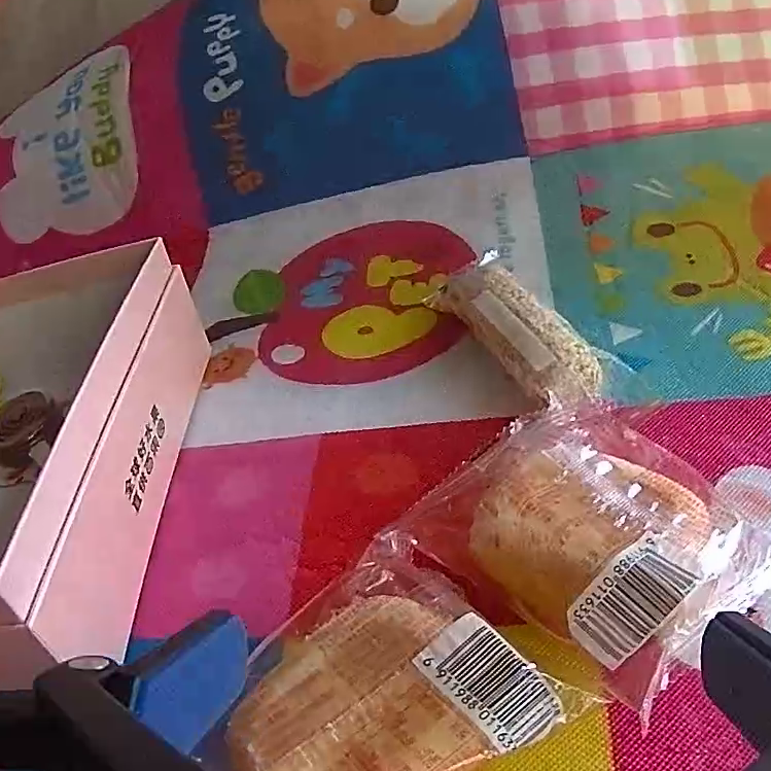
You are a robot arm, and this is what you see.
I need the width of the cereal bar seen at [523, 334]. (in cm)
3.0
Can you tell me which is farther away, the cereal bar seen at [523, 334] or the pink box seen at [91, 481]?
cereal bar
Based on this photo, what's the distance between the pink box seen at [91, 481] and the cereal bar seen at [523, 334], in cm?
17.1
